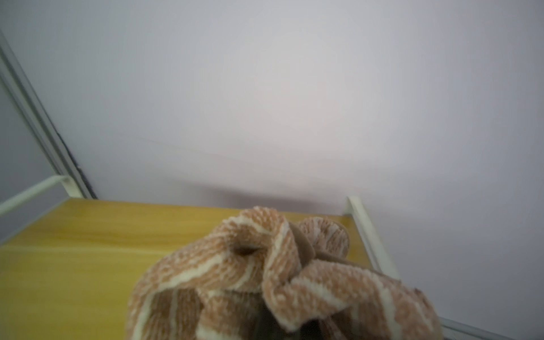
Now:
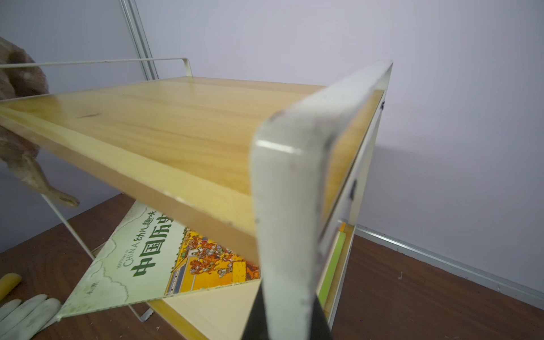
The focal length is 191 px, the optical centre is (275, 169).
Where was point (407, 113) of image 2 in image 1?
[386, 205]
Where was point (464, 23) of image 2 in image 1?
[445, 137]
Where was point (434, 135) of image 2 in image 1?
[409, 225]
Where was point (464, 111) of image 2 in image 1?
[437, 210]
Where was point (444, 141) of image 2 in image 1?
[417, 231]
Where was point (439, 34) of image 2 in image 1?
[423, 142]
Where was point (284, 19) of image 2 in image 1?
[252, 90]
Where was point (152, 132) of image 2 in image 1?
moved
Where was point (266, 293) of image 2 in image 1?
moved
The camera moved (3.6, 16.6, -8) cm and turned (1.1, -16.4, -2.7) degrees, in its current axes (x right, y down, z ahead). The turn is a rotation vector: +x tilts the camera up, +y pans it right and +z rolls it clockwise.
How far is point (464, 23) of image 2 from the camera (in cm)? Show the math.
In image 1: (445, 137)
Lens distortion: small, but non-square pixels can throw off triangulation
Estimated depth ~ 26.4 cm
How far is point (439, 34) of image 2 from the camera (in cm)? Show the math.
In image 1: (423, 142)
Lens distortion: small, but non-square pixels can throw off triangulation
Estimated depth ~ 27.9 cm
